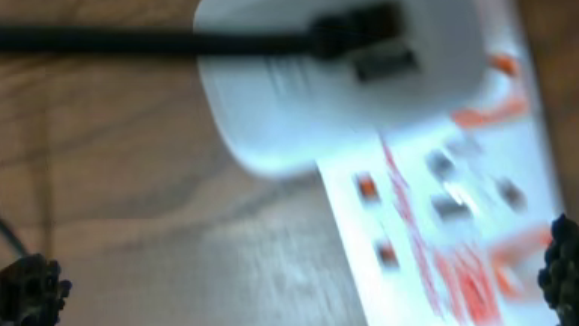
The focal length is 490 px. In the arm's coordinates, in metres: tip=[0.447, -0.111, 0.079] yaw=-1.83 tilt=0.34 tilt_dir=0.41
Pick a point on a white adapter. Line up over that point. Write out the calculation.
White adapter: at (294, 106)
Going straight down, the gripper lands at: (322, 186)
Error right in the picture ≈ -0.002 m
Error up in the picture ≈ 0.031 m
Picture right, in the arm's axes = (cos(yaw), sin(yaw)) = (cos(-1.83), sin(-1.83)) = (-0.256, -0.967)
Picture up, in the arm's axes = (-sin(yaw), cos(yaw)) = (0.967, -0.256)
Move = error right × picture right + error up × picture up = -0.002 × (-0.256, -0.967) + 0.031 × (0.967, -0.256) = (0.030, -0.006) m
Goal = tip + move = (0.447, -0.111) + (0.030, -0.006) = (0.477, -0.117) m
Length of the move = √(0.030² + (-0.006)²) = 0.031 m
Lined up before the move (within 0.02 m)? 0.031 ≥ 0.02, so no
